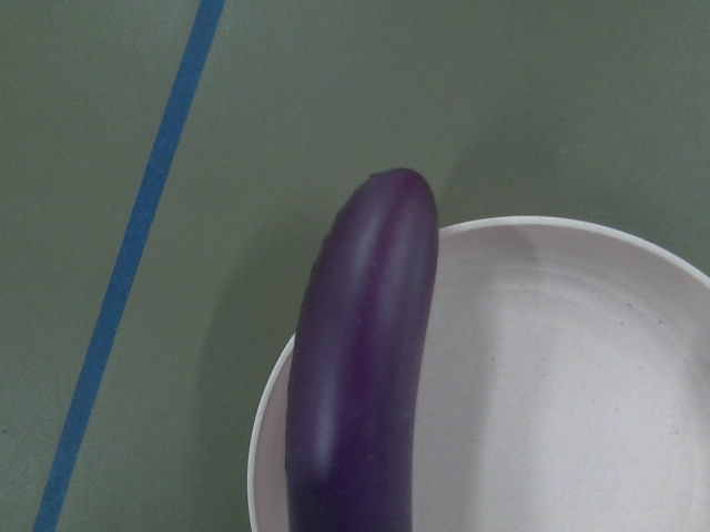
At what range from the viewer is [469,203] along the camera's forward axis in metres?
0.209

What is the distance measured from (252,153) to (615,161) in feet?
0.482

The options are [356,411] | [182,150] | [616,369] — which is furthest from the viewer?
[182,150]

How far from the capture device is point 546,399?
203 mm

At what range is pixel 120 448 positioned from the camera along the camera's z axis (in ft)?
0.753

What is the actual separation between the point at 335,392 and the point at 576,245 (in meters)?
0.105

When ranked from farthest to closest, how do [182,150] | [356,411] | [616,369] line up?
[182,150] > [616,369] > [356,411]

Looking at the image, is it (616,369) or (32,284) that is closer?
(616,369)

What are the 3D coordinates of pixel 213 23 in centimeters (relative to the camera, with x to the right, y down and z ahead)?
(-6.0, -10.4, 21.8)

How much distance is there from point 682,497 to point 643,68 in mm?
167

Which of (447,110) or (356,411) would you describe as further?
(447,110)

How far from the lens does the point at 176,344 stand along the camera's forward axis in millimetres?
225

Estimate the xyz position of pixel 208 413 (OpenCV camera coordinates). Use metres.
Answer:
(-0.064, 0.064, 0.224)

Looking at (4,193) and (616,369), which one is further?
(4,193)

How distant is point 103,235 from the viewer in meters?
0.226

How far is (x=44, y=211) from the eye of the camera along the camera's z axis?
0.750 ft

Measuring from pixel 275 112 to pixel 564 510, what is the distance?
0.199 meters

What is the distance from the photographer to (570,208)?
0.205 meters

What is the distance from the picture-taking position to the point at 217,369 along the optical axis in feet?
0.732

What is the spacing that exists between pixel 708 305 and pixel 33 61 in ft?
0.949

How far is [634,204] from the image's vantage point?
203mm

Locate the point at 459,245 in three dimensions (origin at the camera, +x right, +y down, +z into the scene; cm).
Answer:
(3.8, -0.8, 18.9)

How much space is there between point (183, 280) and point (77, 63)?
106 mm
